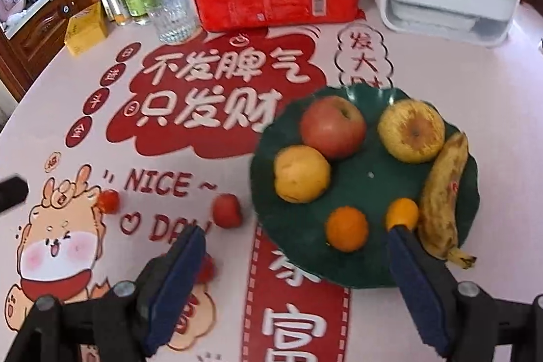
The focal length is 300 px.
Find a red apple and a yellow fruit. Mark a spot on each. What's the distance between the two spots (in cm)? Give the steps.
Red apple: at (332, 126), depth ≈ 28.5 cm
Yellow fruit: at (302, 173), depth ≈ 26.3 cm
Offset across the image ≈ 5.2 cm
Depth offset = 28.5 - 26.3 = 2.2 cm
Distance = sqrt(offset across the image^2 + depth offset^2) = sqrt(5.2^2 + 2.2^2) = 5.6 cm
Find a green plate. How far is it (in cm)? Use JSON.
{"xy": [373, 183], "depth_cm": 30.0}
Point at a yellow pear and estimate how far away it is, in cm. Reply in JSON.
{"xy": [411, 129], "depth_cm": 28.0}
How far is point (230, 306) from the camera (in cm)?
24.3
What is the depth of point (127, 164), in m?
0.345
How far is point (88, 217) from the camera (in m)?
0.301
